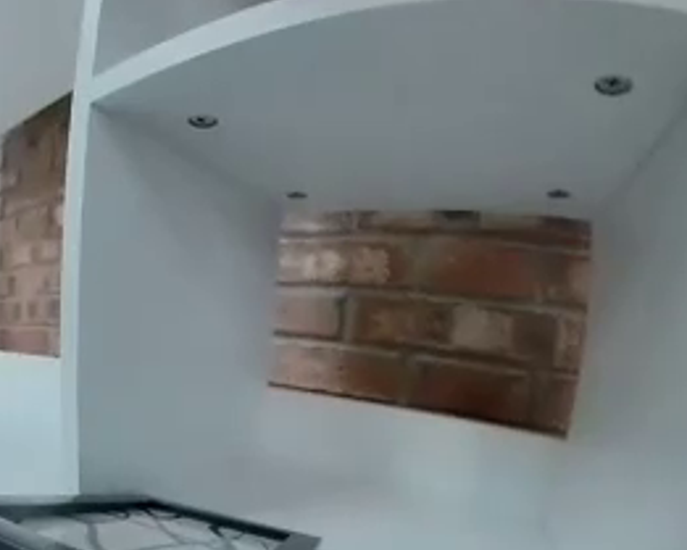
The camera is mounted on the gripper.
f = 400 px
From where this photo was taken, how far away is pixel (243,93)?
Estimated at 25.3 cm.
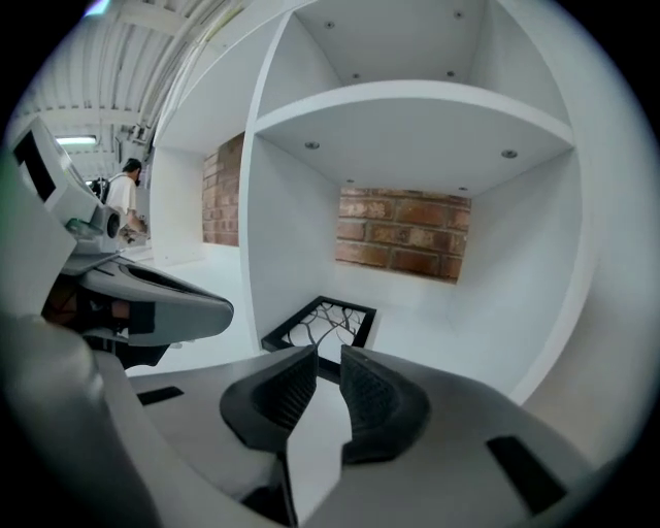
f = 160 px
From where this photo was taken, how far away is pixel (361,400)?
Estimated at 7.2 cm.
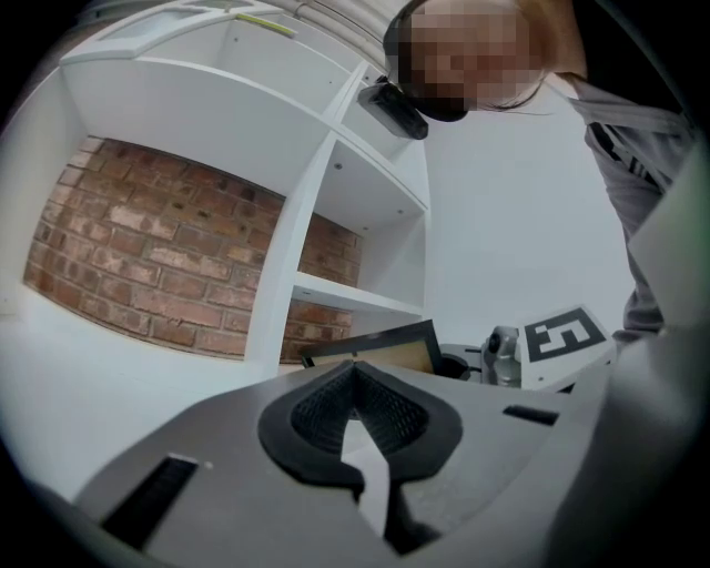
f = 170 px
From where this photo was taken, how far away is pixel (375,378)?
Estimated at 8.2 cm.
